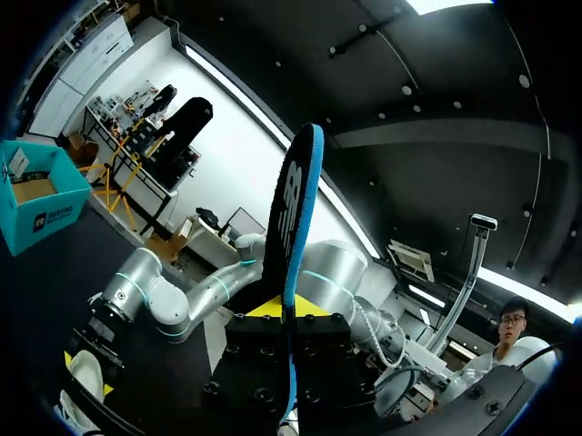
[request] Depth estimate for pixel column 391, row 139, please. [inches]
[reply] 75.9 in.
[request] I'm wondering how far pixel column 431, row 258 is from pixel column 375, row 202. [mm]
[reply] ~1673 mm
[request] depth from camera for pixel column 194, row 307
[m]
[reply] Its depth is about 0.431 m.
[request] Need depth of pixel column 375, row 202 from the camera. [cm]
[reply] Close to 374.3 cm.
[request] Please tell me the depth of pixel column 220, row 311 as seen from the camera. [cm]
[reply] It's 226.2 cm away.
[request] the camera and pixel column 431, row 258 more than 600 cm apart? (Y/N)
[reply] N
